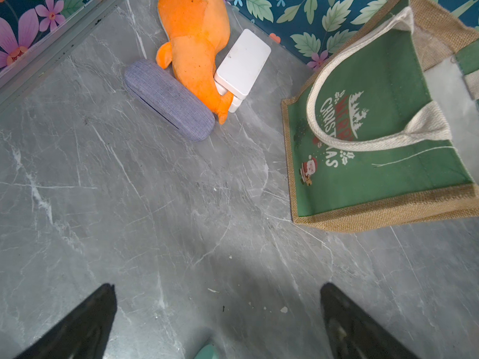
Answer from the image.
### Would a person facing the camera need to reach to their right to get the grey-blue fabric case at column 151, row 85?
Yes

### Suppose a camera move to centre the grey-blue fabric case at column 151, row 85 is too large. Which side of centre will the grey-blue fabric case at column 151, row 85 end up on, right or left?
Right

